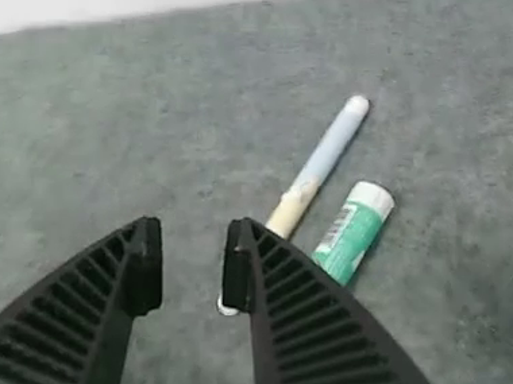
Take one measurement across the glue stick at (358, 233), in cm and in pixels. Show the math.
True size ≈ 1.9 cm
Opposite edges: (335, 219), (372, 242)
Size in the image = √((372 - 335)² + (242 - 219)²) = 44 px
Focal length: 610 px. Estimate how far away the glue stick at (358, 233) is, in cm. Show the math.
Distance = focal length × true size / size in the image = 610 × 1.9 / 44 = 26.3 cm
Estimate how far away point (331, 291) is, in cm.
10.2
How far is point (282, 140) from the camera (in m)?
0.355
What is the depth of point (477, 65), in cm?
35.1
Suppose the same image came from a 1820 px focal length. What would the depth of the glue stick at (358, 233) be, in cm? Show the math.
Distance = focal length × true size / size in the image = 1820 × 1.9 / 44 = 78.6 cm
